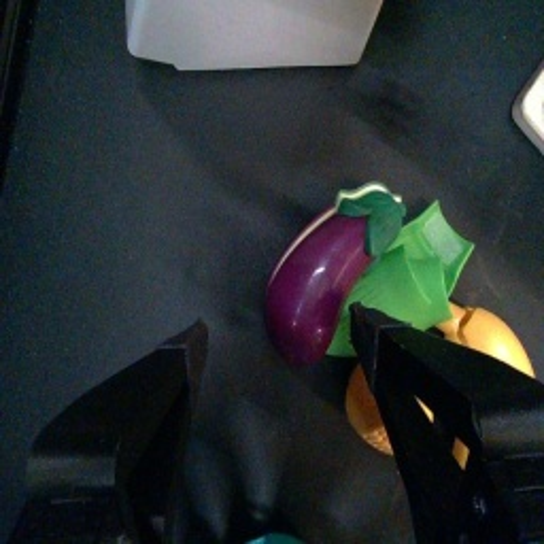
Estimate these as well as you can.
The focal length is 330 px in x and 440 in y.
- Tell me: the eggplant at pixel (319, 281) or pixel (158, 179), which is nearer the camera? Answer in a sentence.
- It looks like the eggplant at pixel (319, 281) is nearer.
- Between pixel (364, 487) and pixel (402, 35), what's closest to the camera? Tell me briefly.
- Pixel (402, 35).
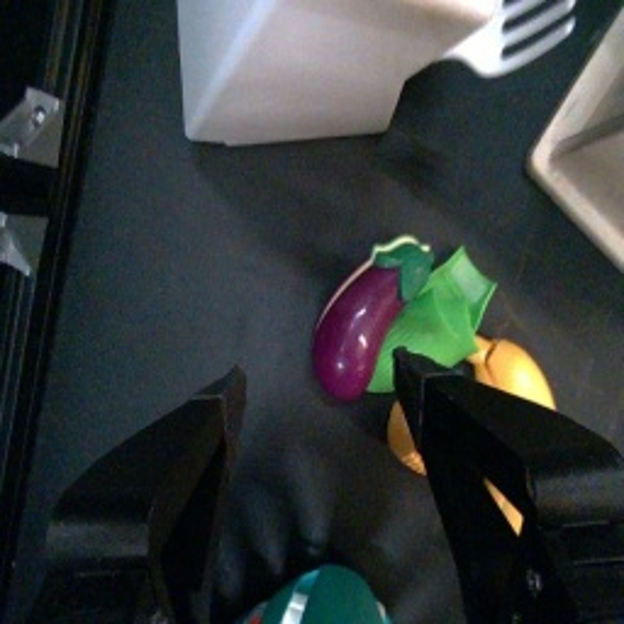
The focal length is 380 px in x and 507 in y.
- Tell me: the black table at pixel (174, 293) or the eggplant at pixel (361, 327), which is nearer the camera? Answer in a sentence.
- It looks like the eggplant is nearer.
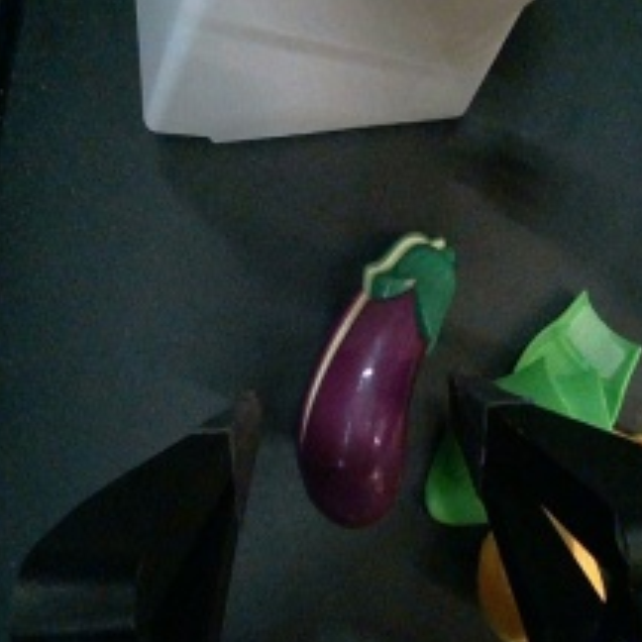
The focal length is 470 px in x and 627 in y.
- Tell me: the green leaf at pixel (557, 373) or the white block at pixel (337, 37), which is nearer the camera? Answer in a sentence.
- It looks like the white block is nearer.
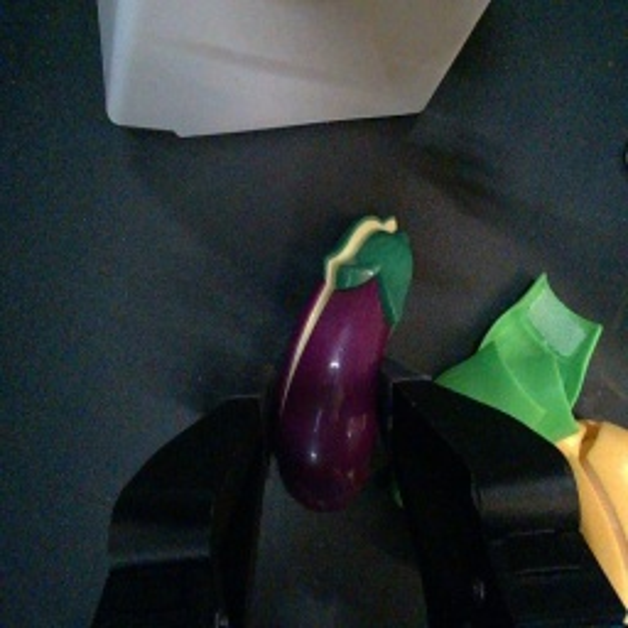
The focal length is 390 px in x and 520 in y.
- Tell me: the green leafy stalk at pixel (526, 361) or the white box at pixel (271, 57), which is nearer the camera? Answer in a sentence.
- It looks like the white box is nearer.
